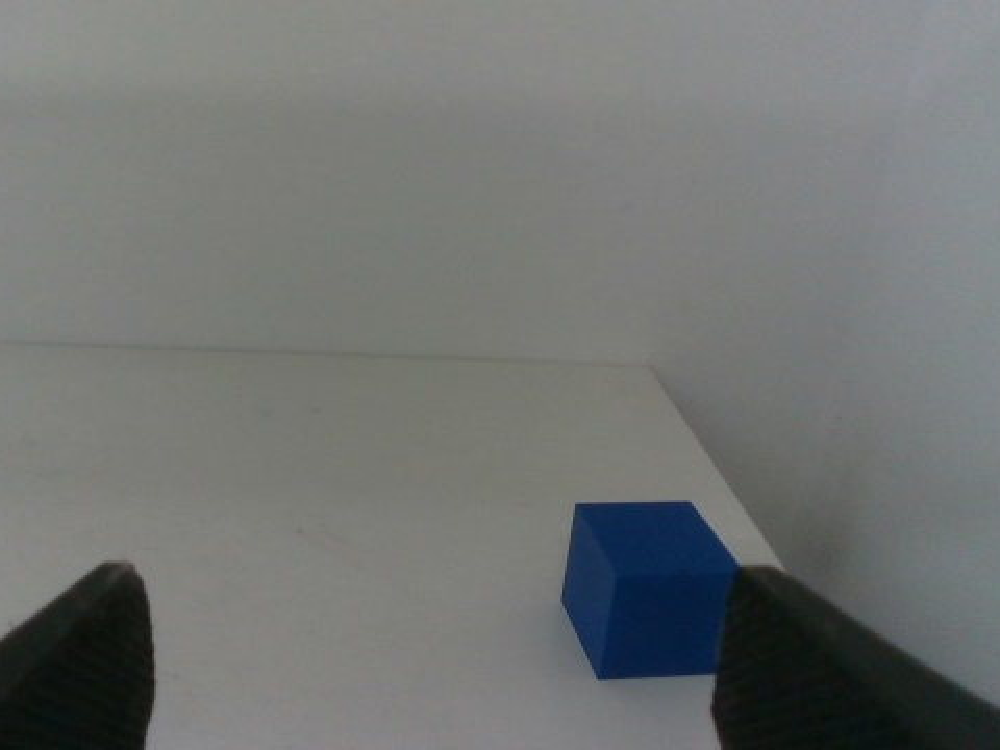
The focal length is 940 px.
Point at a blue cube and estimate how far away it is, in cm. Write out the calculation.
Location: (648, 588)
Edges: (650, 503), (650, 676)
Size in the image = 676 − 503 = 173 px
Real size ≈ 6.9 cm
Distance from the camera = focal length × real size / size in the image = 940 × 6.9 / 173 = 37.5 cm
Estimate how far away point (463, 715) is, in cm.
35.5
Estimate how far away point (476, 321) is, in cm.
66.1
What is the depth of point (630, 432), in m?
0.583
